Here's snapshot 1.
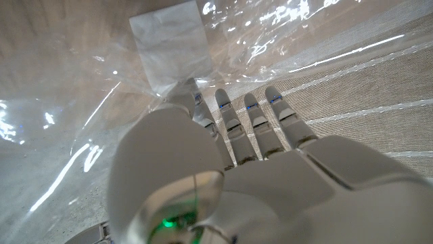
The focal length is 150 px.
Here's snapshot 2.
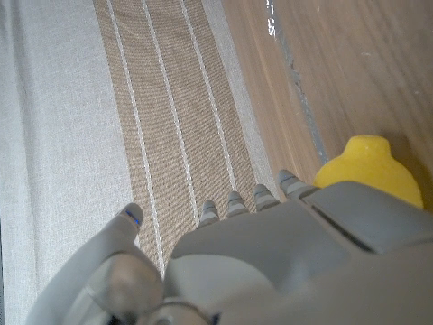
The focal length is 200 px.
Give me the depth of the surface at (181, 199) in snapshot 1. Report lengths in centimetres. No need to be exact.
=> Looks like 4 centimeters.
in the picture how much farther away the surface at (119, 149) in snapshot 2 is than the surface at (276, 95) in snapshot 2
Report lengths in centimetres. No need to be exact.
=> Roughly 17 centimeters.
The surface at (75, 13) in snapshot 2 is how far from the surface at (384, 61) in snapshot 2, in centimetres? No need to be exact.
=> Around 80 centimeters.
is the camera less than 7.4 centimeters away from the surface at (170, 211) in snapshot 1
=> Yes
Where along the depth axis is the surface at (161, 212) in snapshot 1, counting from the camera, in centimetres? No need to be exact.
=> 4 centimeters from the camera.
